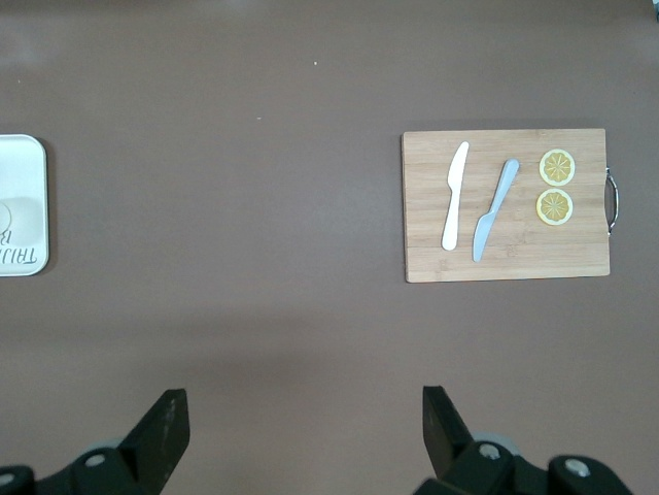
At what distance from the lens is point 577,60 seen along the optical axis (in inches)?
25.56

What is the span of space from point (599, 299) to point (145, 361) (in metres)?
0.738

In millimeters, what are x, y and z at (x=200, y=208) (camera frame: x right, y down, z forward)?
(-209, -64, 631)

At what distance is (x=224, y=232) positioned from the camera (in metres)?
0.631

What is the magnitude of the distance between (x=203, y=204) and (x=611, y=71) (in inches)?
27.57

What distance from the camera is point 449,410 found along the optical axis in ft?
0.417

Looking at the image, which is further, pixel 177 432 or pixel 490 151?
pixel 490 151

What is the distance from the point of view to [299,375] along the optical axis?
63.2 centimetres

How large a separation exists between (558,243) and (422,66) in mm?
359

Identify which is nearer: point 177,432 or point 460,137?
point 177,432

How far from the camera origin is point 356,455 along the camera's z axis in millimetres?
632

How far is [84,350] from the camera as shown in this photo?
62.3 centimetres

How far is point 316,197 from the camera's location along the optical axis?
63.6 cm

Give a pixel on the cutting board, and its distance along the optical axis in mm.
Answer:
[505, 263], 631 mm

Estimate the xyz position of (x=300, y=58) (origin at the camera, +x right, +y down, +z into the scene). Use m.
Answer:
(-0.051, -0.307, 0.638)

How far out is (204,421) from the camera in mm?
627

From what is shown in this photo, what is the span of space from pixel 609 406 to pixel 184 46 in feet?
2.955

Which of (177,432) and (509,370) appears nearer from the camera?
(177,432)
